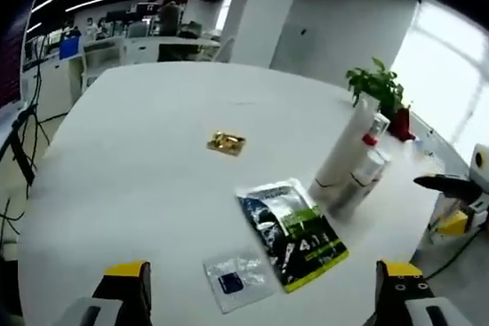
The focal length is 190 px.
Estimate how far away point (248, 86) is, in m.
0.670
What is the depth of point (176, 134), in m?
0.338
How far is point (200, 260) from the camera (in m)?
0.188
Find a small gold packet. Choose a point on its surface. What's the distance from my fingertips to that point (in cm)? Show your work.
Where the fingertips would meet: at (259, 250), depth ≈ 12.4 cm
Small gold packet: at (227, 143), depth ≈ 35.4 cm
Forward = object depth - fingertip depth = 35.4 - 12.4 = 23.0 cm
Right of the fingertips ≈ -6.7 cm
Down from the fingertips ≈ -11.8 cm
Straight-line distance = √(forward² + right² + down²) = √(23.0² + (-6.7)² + (-11.8)²) = 26.7 cm
